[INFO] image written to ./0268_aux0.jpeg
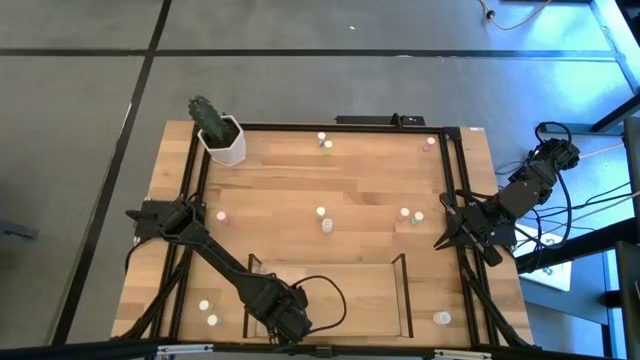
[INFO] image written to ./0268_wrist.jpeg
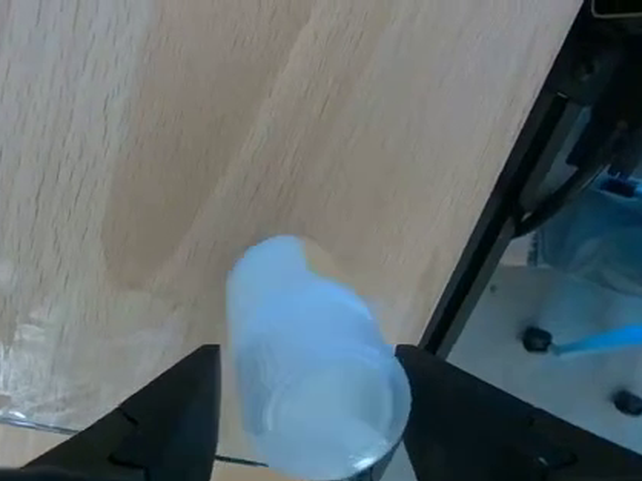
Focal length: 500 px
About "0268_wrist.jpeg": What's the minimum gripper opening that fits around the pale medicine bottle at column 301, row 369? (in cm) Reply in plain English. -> Approximately 3.3 cm.
